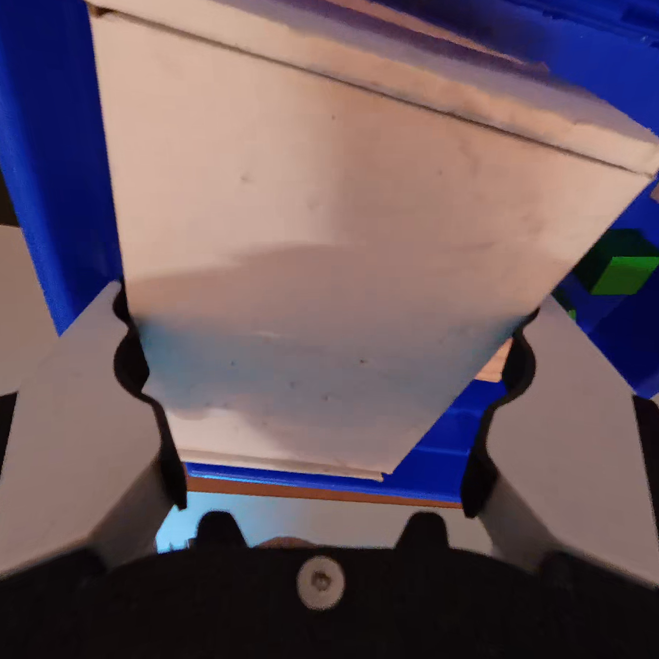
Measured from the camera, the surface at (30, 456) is 70 millimetres away.
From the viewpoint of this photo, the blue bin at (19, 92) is 76 millimetres away.
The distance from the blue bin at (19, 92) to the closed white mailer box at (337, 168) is 65 millimetres.
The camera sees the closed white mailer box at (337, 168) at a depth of 78 millimetres.
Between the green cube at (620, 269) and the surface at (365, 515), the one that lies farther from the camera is the surface at (365, 515).
